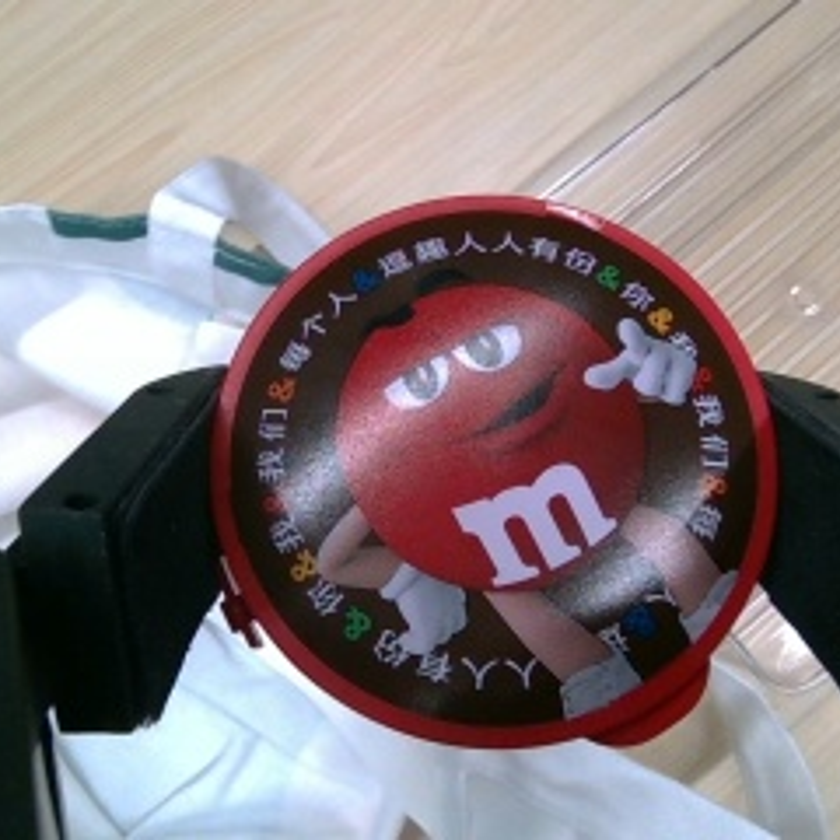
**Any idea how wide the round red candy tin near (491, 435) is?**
Edge to edge, the round red candy tin near (491, 435) spans 65 mm.

